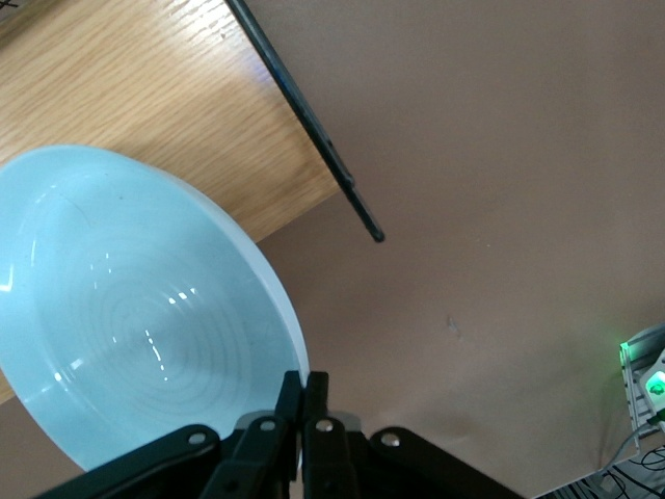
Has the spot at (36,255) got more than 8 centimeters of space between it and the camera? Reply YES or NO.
YES.

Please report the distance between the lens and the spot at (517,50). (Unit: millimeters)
365 millimeters or so.

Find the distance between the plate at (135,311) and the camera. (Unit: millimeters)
The plate at (135,311) sits about 189 millimeters away.

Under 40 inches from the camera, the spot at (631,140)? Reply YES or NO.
YES.

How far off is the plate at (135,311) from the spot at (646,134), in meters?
roughly 0.502 meters

